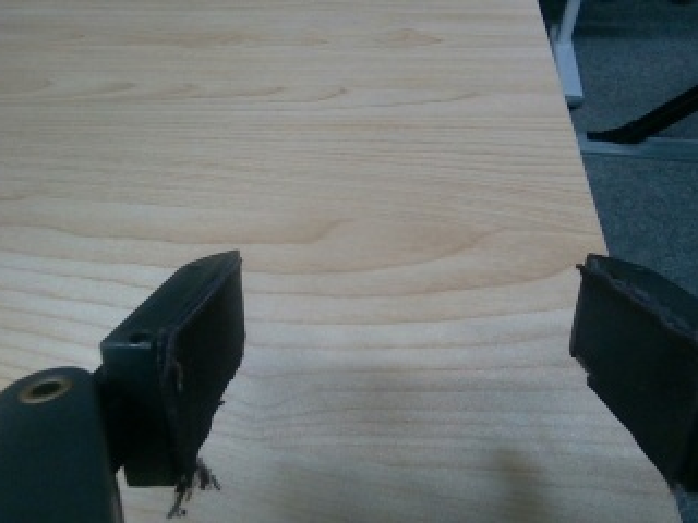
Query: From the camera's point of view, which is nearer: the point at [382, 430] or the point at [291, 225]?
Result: The point at [382, 430]
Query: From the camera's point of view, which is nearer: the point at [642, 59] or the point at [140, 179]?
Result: The point at [140, 179]
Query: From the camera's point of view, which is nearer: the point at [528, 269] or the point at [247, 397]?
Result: The point at [247, 397]
